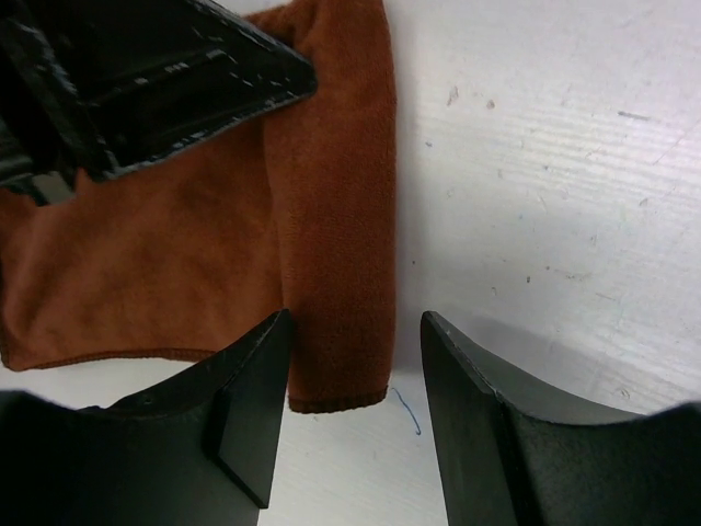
From where the picture was taken, the point at [576, 202] is about 15.7 centimeters away.
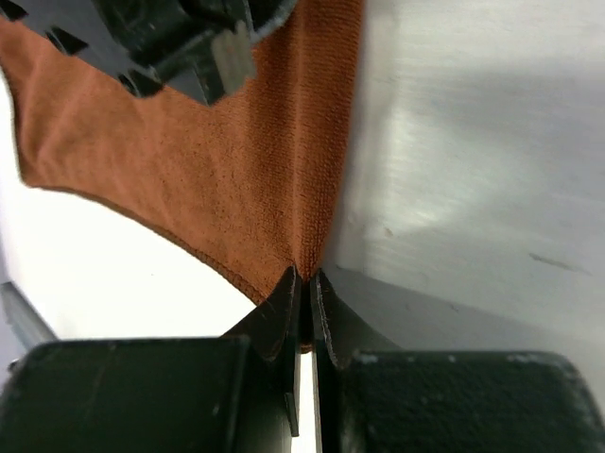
From where the picture was taken, the point at [495, 290] is about 10.9 centimeters away.
